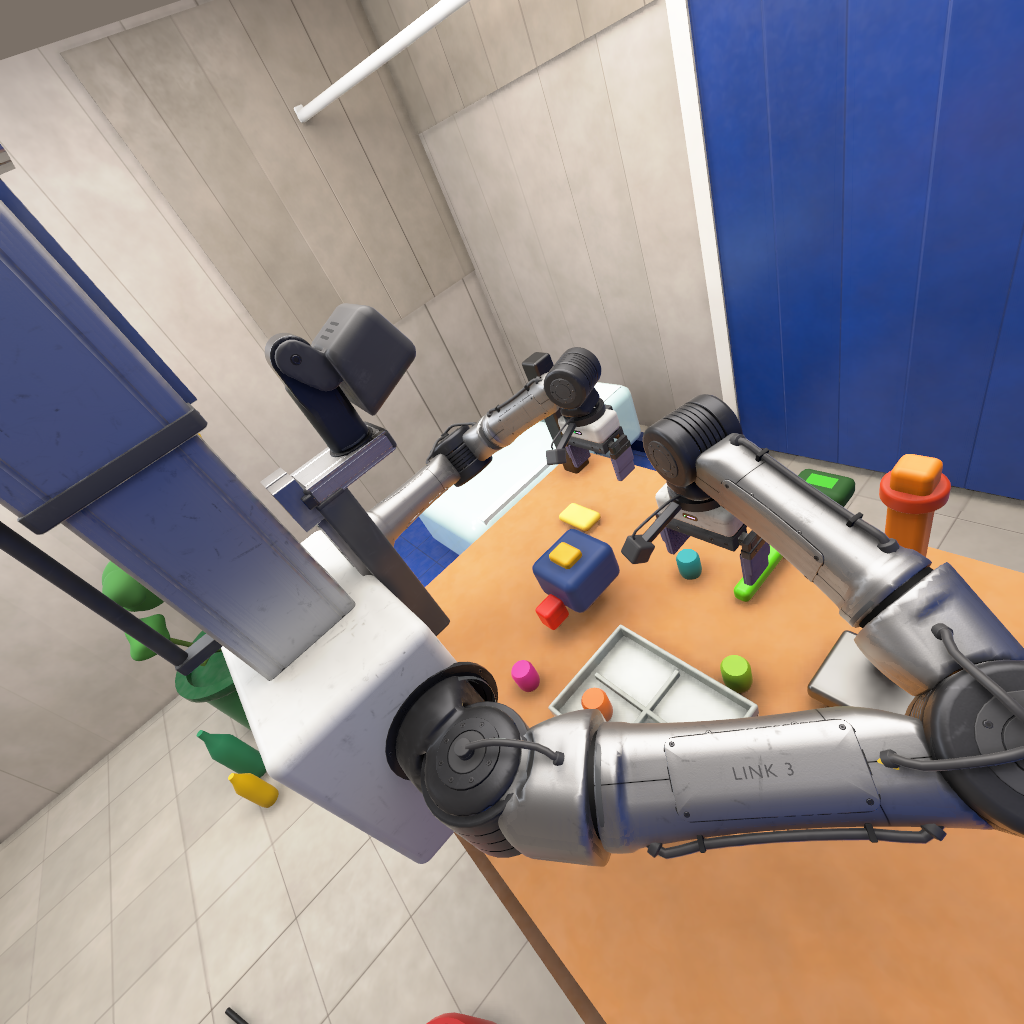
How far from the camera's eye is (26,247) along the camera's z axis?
0.971ft

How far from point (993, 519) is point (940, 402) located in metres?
0.444

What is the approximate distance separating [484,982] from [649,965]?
39.08 inches

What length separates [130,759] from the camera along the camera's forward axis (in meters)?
2.427

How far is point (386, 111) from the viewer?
2.440 m

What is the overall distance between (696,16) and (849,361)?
3.716 feet

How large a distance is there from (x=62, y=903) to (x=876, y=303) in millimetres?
3683

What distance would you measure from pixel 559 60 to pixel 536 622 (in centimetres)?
201.7

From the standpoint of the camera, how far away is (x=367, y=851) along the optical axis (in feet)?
5.404

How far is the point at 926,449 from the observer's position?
1721 mm

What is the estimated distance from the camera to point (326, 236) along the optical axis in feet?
7.996

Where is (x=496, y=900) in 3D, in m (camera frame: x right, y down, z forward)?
(-0.044, 1.103, 1.404)

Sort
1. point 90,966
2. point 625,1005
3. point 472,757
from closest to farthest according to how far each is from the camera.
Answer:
point 472,757, point 625,1005, point 90,966

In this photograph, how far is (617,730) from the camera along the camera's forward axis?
399 millimetres

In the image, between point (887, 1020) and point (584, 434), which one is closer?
point (887, 1020)

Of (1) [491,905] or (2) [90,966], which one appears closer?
(1) [491,905]

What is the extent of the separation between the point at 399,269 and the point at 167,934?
118.52 inches

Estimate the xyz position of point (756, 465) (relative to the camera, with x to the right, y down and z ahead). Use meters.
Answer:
(0.218, -0.041, 0.440)

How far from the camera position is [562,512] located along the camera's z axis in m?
1.232

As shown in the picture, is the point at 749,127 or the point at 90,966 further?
the point at 90,966

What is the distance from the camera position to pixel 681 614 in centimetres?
92.1

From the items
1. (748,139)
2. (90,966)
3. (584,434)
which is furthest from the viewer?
(90,966)

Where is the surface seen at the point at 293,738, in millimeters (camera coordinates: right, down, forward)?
(-186, 192, 420)
